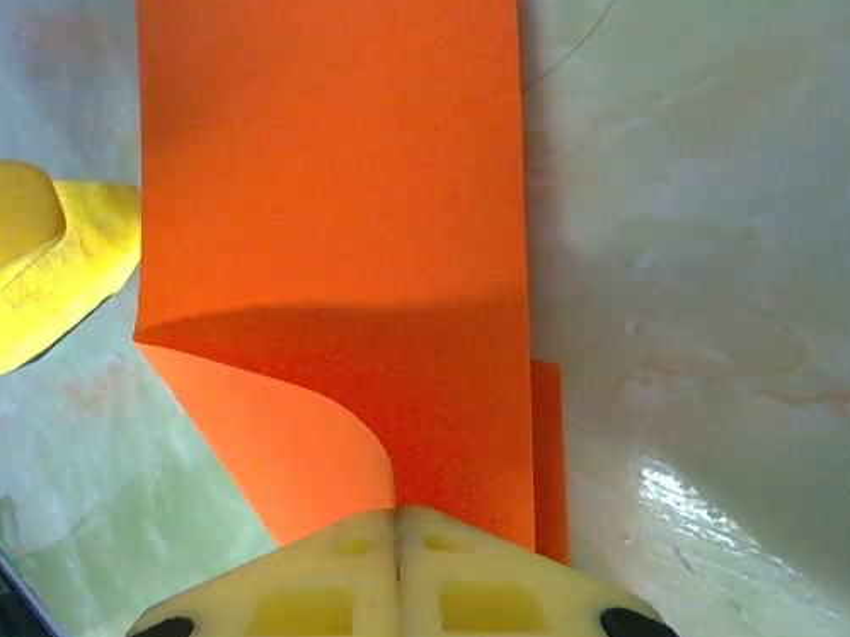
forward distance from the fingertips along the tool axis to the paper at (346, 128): 6.3cm
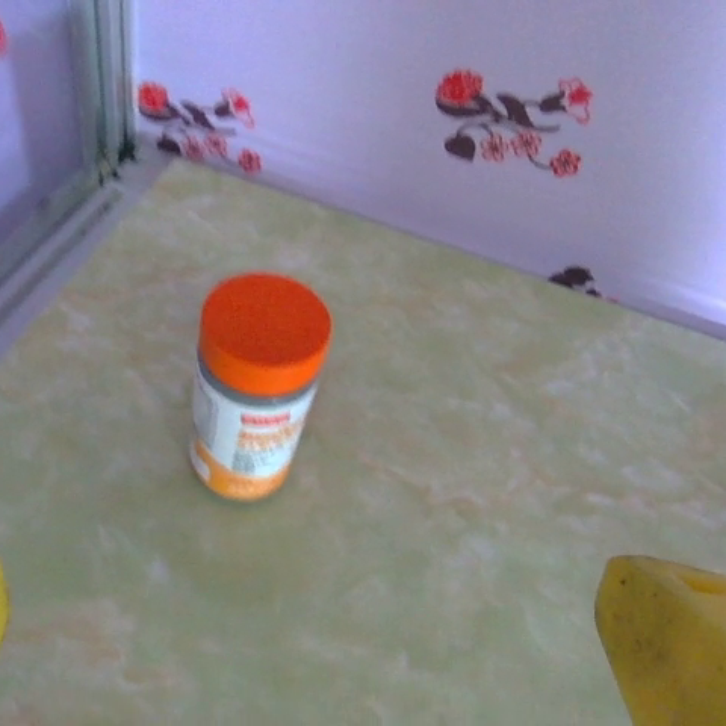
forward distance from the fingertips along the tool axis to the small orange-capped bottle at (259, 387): 12.4cm
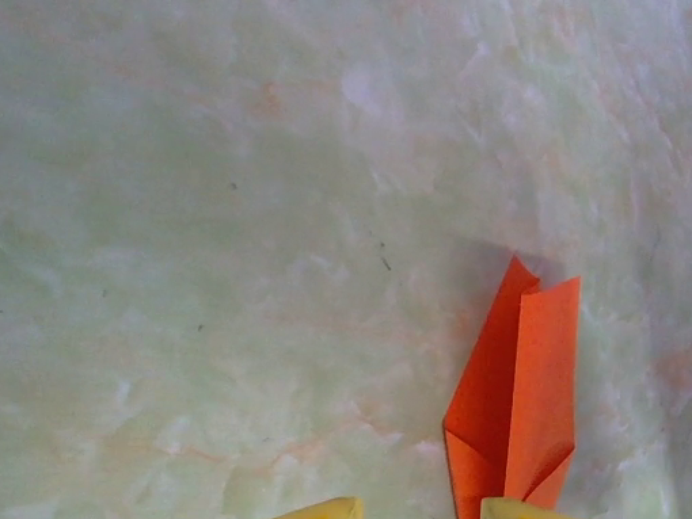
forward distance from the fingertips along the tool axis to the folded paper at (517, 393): 13.8cm
